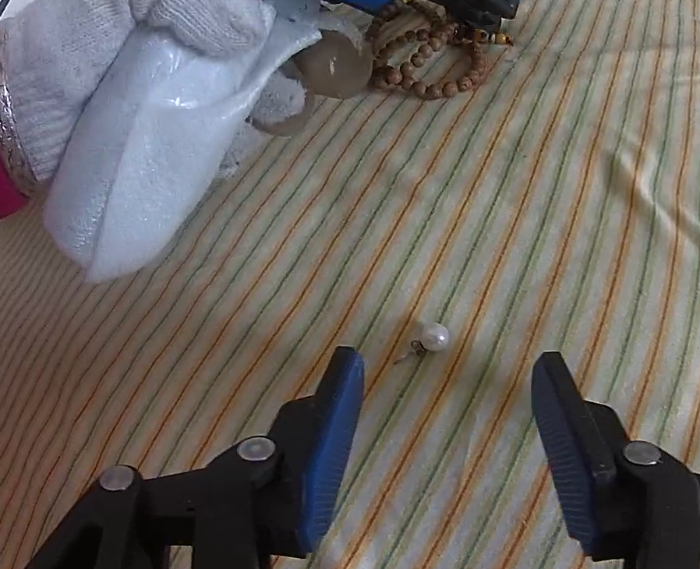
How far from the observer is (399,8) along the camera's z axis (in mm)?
244

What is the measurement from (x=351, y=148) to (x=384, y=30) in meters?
0.09

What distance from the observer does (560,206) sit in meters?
0.15

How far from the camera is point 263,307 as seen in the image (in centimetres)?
16.3

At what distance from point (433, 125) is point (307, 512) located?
15.8cm

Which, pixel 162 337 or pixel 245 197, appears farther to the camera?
pixel 245 197

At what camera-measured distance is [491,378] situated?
0.13m

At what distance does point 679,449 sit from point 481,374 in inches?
2.41

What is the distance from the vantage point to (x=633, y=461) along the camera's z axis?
68mm

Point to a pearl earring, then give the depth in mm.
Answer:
(434, 340), 139 mm

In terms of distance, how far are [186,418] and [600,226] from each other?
0.495ft

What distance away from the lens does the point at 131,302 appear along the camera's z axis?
18.2 cm

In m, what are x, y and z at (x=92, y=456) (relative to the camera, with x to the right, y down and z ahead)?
(-0.097, 0.064, 0.151)

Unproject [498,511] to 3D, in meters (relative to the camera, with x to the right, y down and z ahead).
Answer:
(0.036, 0.060, 0.111)

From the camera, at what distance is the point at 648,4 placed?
0.20 m

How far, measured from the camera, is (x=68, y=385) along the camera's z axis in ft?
0.56

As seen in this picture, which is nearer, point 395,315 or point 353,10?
point 395,315

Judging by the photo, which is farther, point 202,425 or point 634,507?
point 202,425
